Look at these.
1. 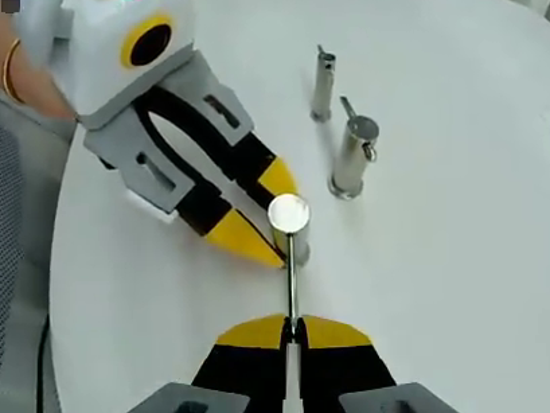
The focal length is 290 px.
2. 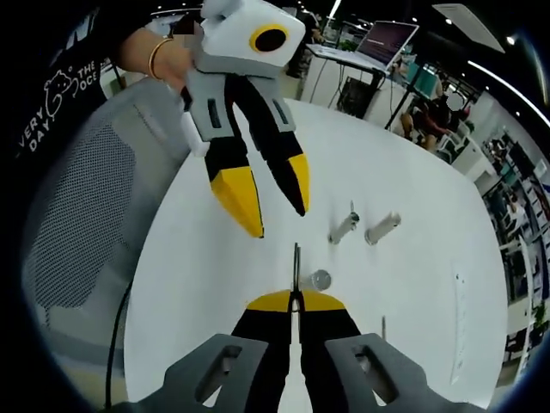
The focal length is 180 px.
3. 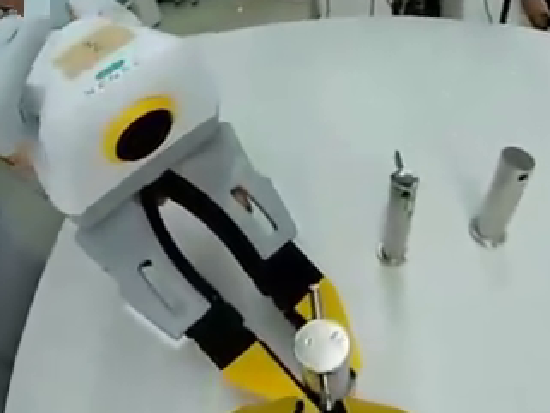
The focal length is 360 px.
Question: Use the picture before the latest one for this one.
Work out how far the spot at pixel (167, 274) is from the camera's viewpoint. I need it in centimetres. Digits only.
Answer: 17.8

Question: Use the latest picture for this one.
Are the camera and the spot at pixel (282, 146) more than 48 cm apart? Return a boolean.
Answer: False

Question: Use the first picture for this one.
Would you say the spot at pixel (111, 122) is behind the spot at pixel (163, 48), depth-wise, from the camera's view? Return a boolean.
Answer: True

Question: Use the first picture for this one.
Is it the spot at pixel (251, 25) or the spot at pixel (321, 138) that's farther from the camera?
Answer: spot at pixel (251, 25)

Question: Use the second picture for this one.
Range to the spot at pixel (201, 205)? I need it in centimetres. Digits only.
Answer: 23.8

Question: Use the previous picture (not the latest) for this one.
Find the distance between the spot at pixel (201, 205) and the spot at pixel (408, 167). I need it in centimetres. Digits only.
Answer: 49.4

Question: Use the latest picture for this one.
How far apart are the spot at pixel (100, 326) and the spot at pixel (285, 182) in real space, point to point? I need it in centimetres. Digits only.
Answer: 16.2

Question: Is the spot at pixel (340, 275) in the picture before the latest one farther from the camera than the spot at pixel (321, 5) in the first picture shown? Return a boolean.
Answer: False

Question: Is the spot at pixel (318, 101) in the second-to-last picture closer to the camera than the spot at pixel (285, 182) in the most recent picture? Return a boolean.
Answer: False

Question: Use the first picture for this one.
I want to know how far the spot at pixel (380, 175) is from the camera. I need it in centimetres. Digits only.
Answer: 20.9

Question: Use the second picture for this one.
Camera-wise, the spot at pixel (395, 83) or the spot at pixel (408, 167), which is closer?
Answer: spot at pixel (408, 167)

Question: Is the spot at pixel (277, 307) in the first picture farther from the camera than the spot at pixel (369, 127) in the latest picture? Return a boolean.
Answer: False

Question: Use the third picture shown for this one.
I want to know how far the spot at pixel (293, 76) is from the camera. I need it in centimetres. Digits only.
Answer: 37.3

